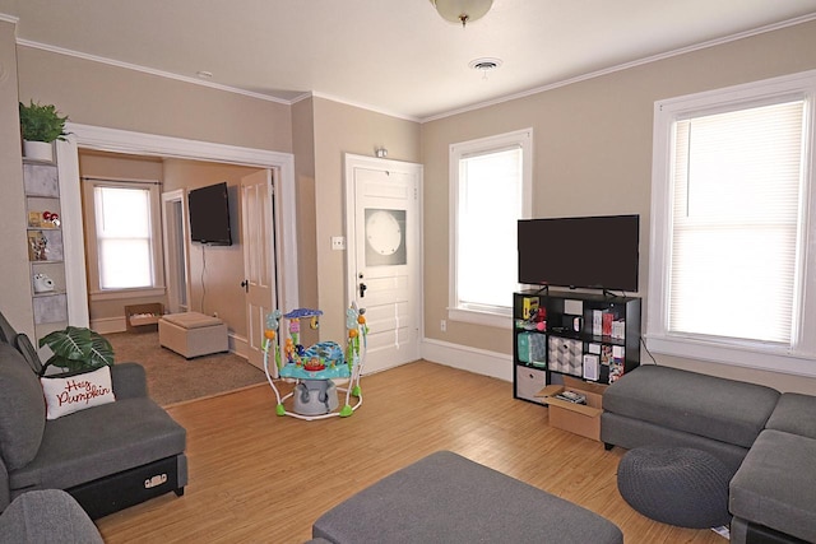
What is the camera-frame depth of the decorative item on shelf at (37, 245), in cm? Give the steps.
Edges: (37, 230), (37, 261)
Real size across the view: about 20.7 cm
Apparent size = 261 - 230 = 31 px
Focal length: about 460 px
Depth = focal length * real size / apparent size = 460 * 20.7 / 31 = 307.2 cm
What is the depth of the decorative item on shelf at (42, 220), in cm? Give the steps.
Edges: (28, 219), (60, 219)
Real size across the view: about 21.7 cm
Apparent size = 60 - 28 = 32 px
Depth = focal length * real size / apparent size = 460 * 21.7 / 32 = 311.9 cm
